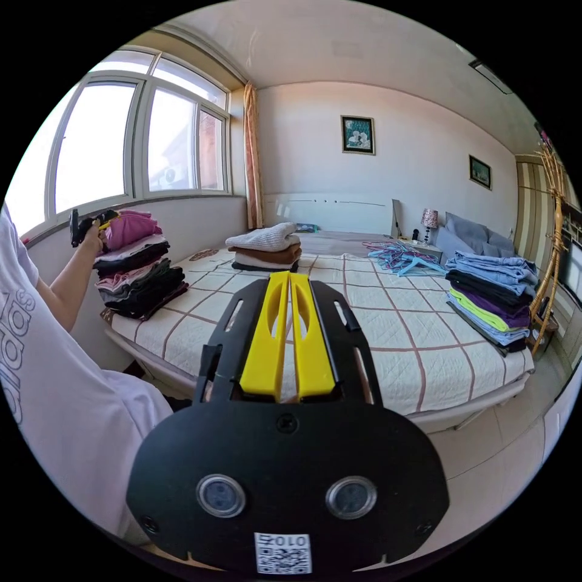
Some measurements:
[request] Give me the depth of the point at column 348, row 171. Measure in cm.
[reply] 175.9 centimetres
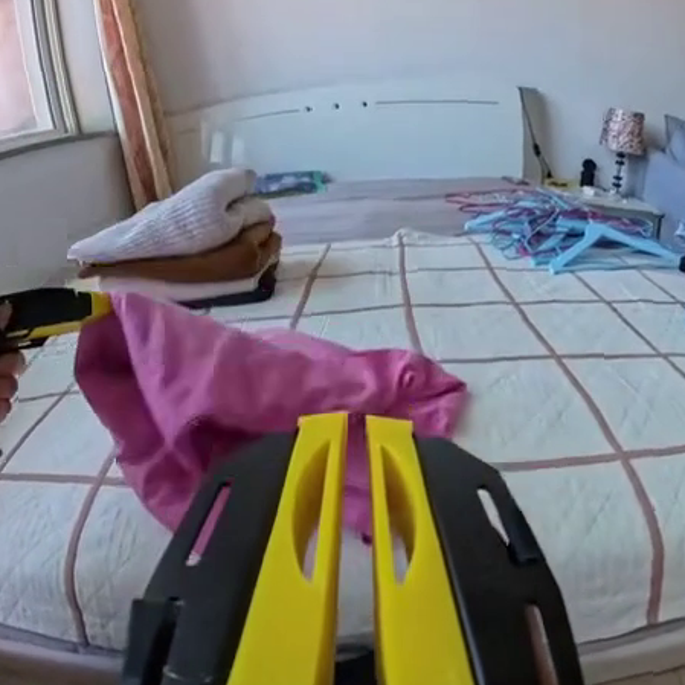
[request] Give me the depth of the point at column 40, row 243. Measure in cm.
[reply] 135.4 centimetres
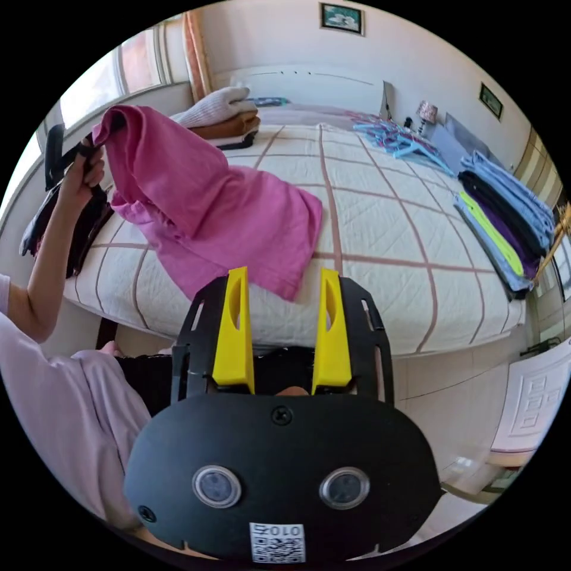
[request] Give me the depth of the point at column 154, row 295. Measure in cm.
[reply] 22.9 centimetres
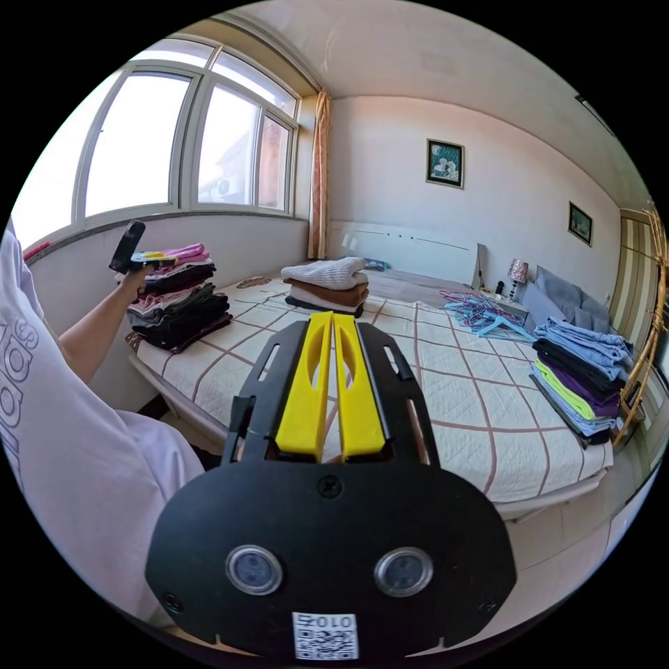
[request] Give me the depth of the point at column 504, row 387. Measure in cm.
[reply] 44.2 centimetres
